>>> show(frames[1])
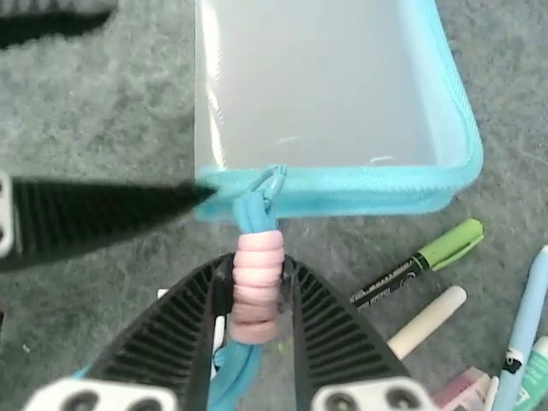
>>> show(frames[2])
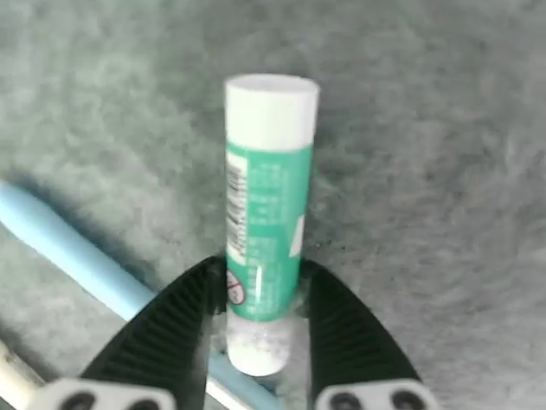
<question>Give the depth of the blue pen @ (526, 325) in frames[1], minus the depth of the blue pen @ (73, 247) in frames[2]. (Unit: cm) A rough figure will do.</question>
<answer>11</answer>
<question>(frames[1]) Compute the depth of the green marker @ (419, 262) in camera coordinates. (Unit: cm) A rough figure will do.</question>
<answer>23</answer>
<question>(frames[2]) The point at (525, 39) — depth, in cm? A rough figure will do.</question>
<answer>9</answer>
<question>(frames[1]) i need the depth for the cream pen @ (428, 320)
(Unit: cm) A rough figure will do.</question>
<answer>23</answer>
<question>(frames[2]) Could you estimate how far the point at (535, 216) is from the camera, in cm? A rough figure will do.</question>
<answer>11</answer>
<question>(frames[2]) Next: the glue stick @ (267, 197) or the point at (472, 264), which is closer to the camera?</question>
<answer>glue stick @ (267, 197)</answer>
